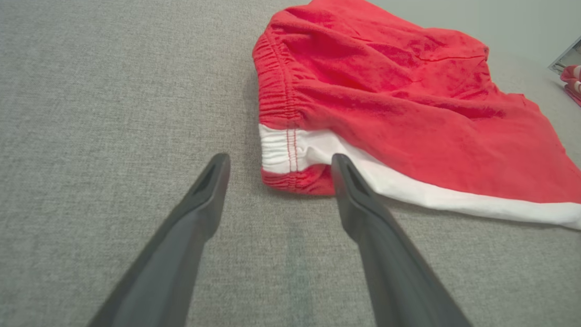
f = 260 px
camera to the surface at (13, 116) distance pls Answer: 4.7in.
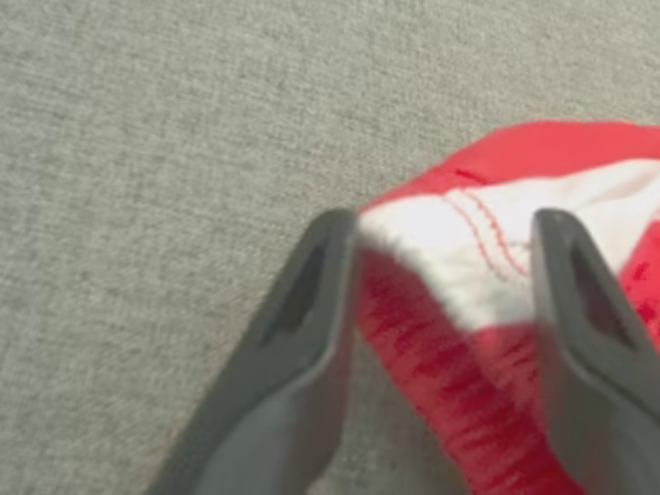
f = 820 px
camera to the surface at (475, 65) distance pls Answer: 7.6in.
